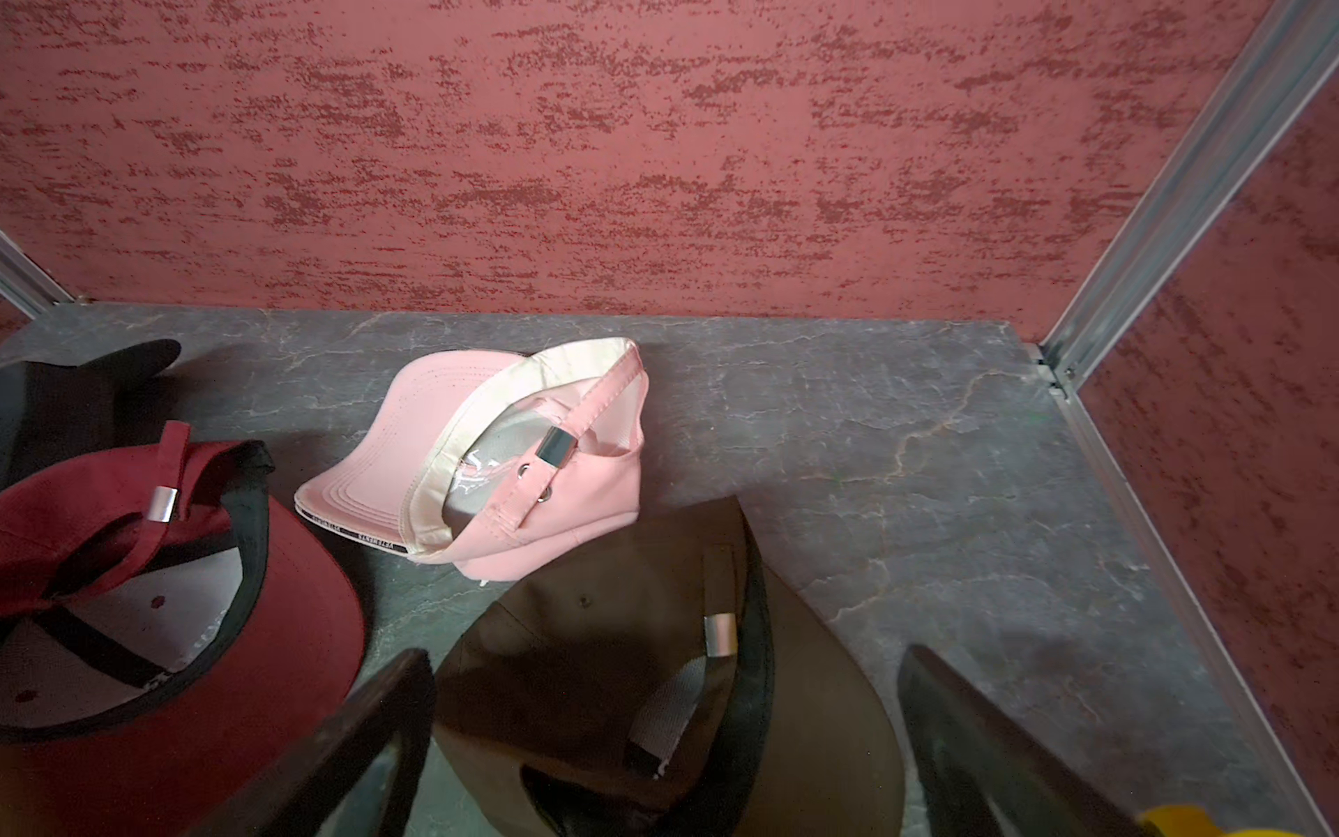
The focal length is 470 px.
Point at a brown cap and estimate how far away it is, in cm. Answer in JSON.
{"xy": [653, 699], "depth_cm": 26.9}
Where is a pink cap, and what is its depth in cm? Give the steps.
Pixel: (490, 440)
Edges: (463, 351), (483, 579)
Apparent size = √((483 - 463)² + (579 - 351)²) = 229 px
Actual size ≈ 18.1 cm
Distance = focal length · actual size / apparent size = 470 · 18.1 / 229 = 37.1 cm
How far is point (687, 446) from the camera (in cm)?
39.6
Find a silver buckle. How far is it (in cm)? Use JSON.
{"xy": [164, 495], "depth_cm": 30.6}
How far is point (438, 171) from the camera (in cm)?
42.3
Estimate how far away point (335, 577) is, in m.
0.31
